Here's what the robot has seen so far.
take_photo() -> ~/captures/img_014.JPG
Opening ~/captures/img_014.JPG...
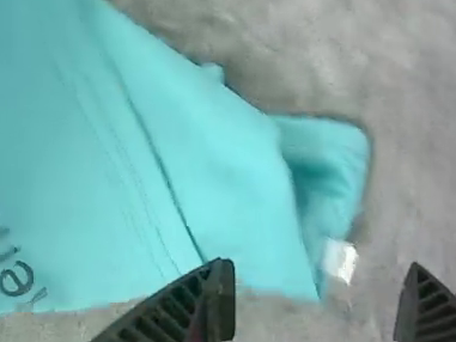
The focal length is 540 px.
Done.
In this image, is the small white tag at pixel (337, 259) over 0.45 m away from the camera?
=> no
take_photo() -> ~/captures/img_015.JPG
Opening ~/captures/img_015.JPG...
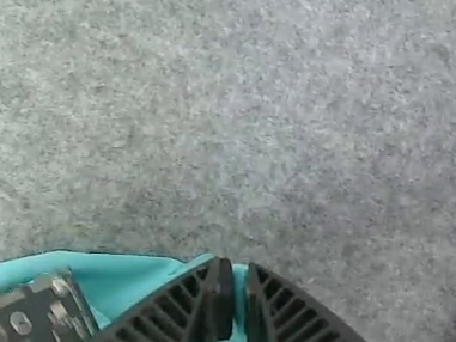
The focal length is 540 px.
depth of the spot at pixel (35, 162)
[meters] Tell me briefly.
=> Looks like 0.275 m.
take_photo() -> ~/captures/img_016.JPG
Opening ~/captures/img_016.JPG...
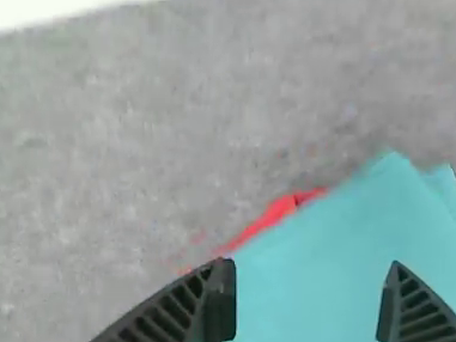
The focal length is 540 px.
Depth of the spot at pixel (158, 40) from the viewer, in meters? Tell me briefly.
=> Roughly 0.397 m from the viewpoint.
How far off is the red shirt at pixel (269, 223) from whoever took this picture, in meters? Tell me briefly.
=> Maybe 0.320 m.
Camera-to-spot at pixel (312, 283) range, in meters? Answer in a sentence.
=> It's roughly 0.286 m from the lens.
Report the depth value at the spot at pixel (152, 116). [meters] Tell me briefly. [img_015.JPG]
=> 0.280 m from the camera.
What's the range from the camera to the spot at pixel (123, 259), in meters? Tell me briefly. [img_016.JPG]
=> 0.338 m, roughly.
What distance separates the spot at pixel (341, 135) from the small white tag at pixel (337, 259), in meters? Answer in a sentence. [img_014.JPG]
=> It's about 0.058 m.
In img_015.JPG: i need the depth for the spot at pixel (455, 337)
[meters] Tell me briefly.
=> Roughly 0.275 m.
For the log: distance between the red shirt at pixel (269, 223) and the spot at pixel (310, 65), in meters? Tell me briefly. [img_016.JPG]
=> Estimated: 0.129 m.
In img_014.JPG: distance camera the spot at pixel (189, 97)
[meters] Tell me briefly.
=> Maybe 0.207 m.
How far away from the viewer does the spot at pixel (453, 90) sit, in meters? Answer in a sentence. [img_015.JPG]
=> It's about 0.289 m away.
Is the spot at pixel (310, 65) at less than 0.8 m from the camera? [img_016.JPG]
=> yes
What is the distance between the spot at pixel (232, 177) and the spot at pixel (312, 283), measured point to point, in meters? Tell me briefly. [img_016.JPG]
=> approx 0.099 m
